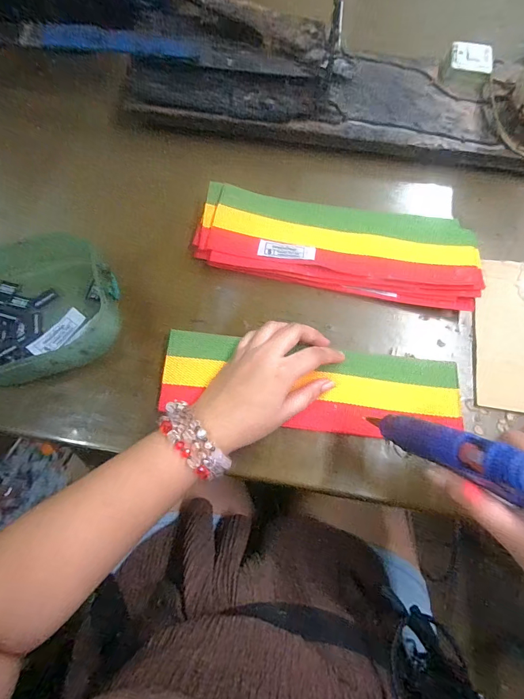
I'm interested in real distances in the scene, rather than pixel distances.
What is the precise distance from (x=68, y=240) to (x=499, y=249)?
1.511 ft

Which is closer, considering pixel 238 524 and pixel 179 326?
pixel 179 326

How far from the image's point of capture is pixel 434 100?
430 millimetres

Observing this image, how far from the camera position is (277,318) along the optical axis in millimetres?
367

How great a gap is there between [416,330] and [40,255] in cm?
40.3

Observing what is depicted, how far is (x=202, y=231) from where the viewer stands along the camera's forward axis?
1.251ft

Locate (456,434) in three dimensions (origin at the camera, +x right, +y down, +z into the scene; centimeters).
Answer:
(11.9, 5.2, 21.8)

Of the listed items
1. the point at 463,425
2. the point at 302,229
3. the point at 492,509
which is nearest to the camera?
the point at 492,509

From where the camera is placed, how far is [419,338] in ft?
1.178

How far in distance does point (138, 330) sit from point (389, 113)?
380mm

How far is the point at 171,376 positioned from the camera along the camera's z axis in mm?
345

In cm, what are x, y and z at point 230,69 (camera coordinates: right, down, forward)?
(-3.7, -32.2, 41.3)

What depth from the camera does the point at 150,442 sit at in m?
0.289

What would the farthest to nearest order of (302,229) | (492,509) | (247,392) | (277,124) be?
(277,124), (302,229), (247,392), (492,509)

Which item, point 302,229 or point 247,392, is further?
point 302,229

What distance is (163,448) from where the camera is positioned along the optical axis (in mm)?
282

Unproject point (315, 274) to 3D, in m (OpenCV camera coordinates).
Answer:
(0.055, -0.078, 0.371)

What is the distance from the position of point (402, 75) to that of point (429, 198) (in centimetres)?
16.4

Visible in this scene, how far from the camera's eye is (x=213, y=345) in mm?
356

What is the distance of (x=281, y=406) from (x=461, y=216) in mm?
309

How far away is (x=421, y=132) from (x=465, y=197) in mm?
91

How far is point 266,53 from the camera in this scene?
1.336 feet

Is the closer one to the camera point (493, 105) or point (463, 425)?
point (463, 425)
